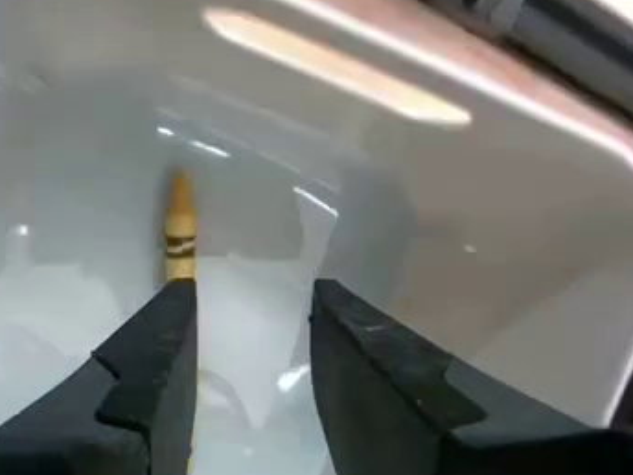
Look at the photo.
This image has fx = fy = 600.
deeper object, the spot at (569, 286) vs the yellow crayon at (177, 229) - the yellow crayon at (177, 229)
